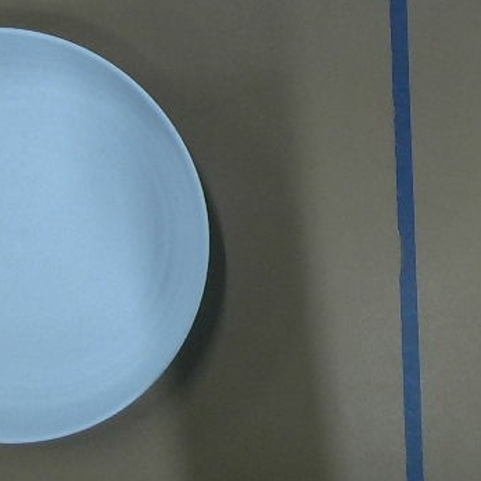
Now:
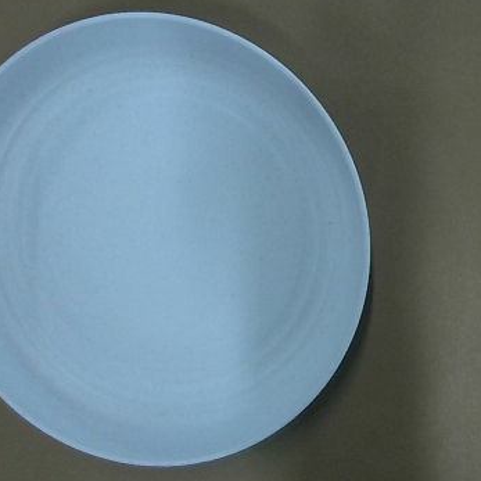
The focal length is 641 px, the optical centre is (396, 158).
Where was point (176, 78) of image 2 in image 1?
[19, 87]
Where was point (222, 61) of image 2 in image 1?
[57, 66]
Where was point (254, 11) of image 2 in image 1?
[84, 18]
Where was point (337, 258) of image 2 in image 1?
[186, 229]
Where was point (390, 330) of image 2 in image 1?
[246, 288]
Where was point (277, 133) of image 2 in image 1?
[119, 125]
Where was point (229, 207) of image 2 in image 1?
[84, 198]
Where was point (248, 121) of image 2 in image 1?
[91, 117]
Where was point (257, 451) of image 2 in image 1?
[141, 417]
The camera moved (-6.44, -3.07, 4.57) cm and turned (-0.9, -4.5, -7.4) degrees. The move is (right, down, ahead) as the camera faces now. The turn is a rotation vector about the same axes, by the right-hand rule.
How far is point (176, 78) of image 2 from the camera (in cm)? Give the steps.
Same point in image 1: (19, 87)
Lens distortion: small
With the camera's turn undone = (19, 87) rotated by (0.9, 4.5, 7.4) degrees = (95, 37)
Shift in x = 95 - 176 = -81 px
Pixels from centre = 95 - 396 = -301 px
Depth = (focal length * move right - pixels from centre * move ahead) / shift = (641 * (-6.44) - (-301) * 4.57) / (-81) = (-4128.04 - (-1375.57)) / (-81) = -2752.47 / (-81) = 34.0 cm
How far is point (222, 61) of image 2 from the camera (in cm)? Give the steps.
Same point in image 1: (57, 66)
Lens distortion: small
With the camera's turn undone = (57, 66) rotated by (0.9, 4.5, 7.4) degrees = (133, 21)
Shift in x = 133 - 222 = -89 px
Pixels from centre = 133 - 396 = -263 px
Depth = (focal length * move right - pixels from centre * move ahead) / shift = (641 * (-6.44) - (-263) * 4.57) / (-89) = (-4128.04 - (-1201.91)) / (-89) = -2926.13 / (-89) = 32.9 cm
